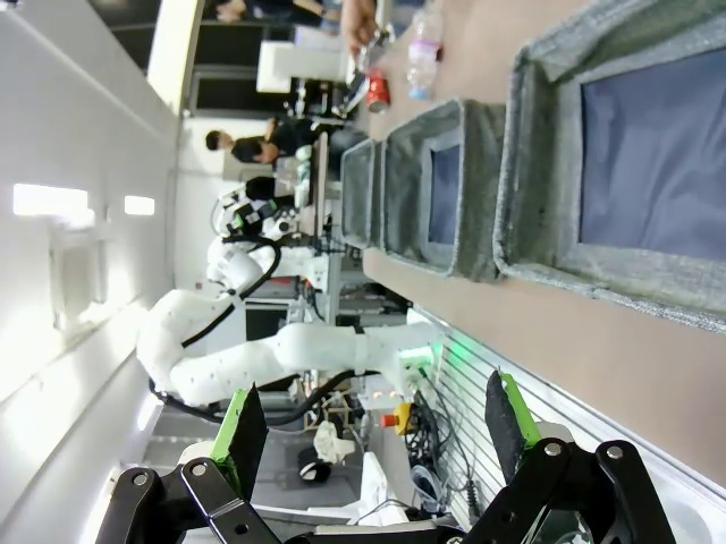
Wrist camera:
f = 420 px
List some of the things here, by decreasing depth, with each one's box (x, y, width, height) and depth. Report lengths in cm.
- gray fabric storage bin: [341, 139, 40, 109], 100.4 cm
- red soda can: [368, 70, 22, 43], 93.6 cm
- gray fabric storage bin: [381, 99, 124, 182], 66.2 cm
- clear plastic bottle: [407, 3, 37, 97], 64.3 cm
- gray fabric storage bin: [493, 0, 233, 332], 38.5 cm

